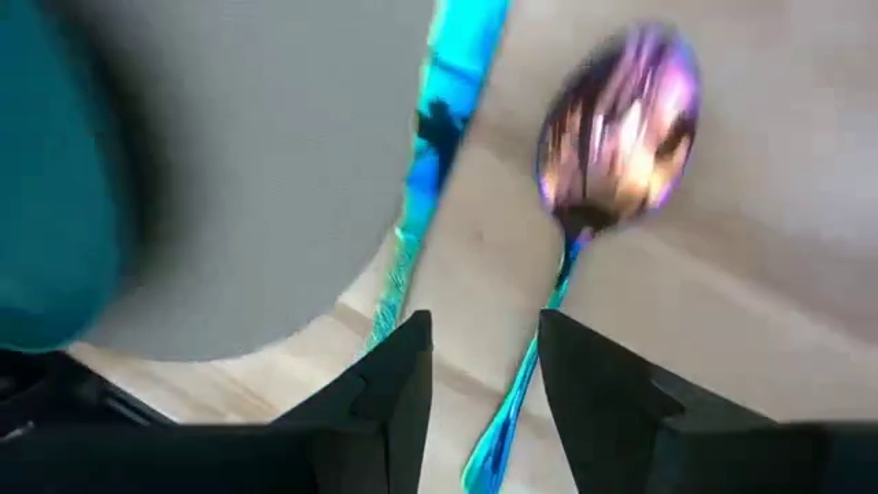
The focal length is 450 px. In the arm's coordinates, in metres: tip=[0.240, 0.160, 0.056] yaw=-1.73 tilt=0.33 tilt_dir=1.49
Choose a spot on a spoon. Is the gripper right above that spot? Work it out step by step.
Spoon: at (612, 151)
Where the gripper would land: (528, 235)
Offset right in the picture ≈ 0.025 m
Offset up in the picture ≈ 0.034 m
Picture right, in the arm's axes = (cos(yaw), sin(yaw)) = (cos(-1.73), sin(-1.73)) = (-0.159, -0.987)
Picture up, in the arm's axes = (-sin(yaw), cos(yaw)) = (0.987, -0.159)
Move = offset right × picture right + offset up × picture up = 0.025 × (-0.159, -0.987) + 0.034 × (0.987, -0.159) = (0.030, -0.030) m
Target = tip + move = (0.240, 0.160) + (0.030, -0.030) = (0.270, 0.130) m
Length of the move = √(0.030² + (-0.030)²) = 0.042 m
Lined up (within 0.02 m)? 0.042 ≥ 0.02, so no
